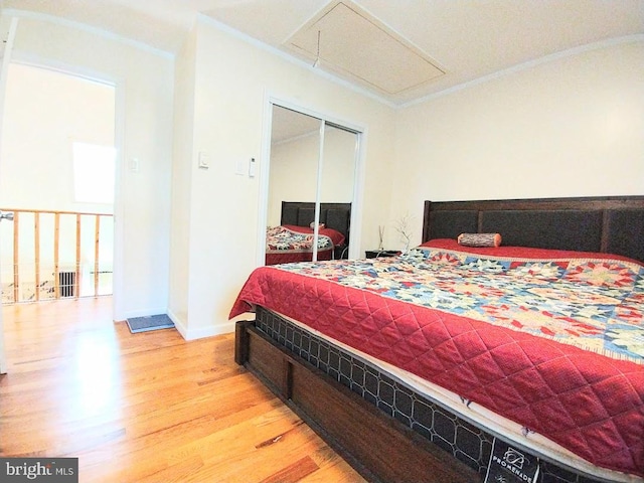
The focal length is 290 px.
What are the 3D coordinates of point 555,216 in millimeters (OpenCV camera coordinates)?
(1900, -200, 2363)

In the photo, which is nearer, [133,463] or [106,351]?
[133,463]

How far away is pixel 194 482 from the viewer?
3.51ft

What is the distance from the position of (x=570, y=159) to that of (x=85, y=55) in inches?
158

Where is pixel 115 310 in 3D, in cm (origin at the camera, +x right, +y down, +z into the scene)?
(-185, 62, 260)

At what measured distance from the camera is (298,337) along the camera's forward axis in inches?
61.0

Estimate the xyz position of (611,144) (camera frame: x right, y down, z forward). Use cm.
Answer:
(217, -73, 218)

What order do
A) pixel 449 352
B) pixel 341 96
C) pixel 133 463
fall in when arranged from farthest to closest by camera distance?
pixel 341 96
pixel 133 463
pixel 449 352

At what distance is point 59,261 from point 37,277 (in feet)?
2.82

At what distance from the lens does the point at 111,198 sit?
16.5 ft

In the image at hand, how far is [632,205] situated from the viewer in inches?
80.6

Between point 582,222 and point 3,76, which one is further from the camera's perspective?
point 582,222

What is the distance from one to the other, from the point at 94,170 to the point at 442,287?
566cm

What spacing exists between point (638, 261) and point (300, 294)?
2.29 metres

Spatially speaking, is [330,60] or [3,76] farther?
[330,60]

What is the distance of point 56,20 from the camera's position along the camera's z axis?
2.25m

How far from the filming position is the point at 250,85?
245 cm

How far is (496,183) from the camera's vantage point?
9.13ft

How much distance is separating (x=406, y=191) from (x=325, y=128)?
126 cm

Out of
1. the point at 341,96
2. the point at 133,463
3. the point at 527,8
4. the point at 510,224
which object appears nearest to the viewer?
the point at 133,463

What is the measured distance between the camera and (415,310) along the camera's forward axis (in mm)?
1053

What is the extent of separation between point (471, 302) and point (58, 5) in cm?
332

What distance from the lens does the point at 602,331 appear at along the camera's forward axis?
2.92 feet
